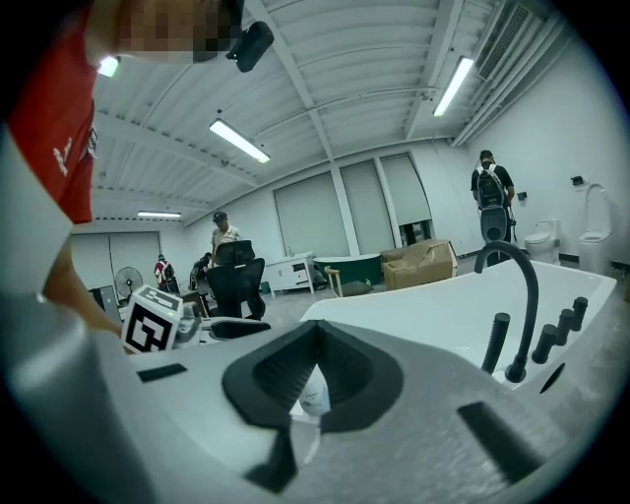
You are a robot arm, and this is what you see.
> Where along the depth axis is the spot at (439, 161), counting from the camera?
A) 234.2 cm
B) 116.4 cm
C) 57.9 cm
A
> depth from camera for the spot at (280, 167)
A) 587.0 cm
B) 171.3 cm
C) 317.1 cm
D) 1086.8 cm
C
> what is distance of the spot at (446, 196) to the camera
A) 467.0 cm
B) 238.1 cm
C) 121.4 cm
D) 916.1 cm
B
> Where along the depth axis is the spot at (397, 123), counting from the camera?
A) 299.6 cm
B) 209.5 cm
B
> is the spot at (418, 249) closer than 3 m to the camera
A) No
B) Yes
B
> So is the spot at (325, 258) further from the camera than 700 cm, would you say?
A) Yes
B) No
B
